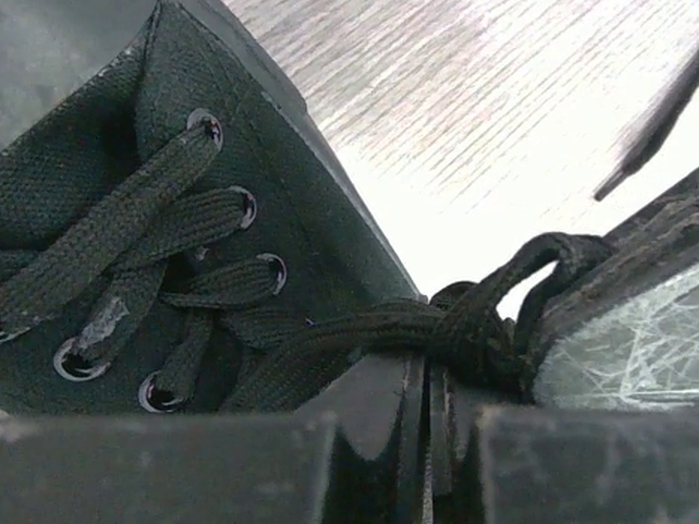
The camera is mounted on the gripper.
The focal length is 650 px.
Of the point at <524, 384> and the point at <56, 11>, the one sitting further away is the point at <56, 11>.
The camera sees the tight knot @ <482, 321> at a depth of 95 mm.
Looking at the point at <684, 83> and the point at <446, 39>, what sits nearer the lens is the point at <446, 39>.
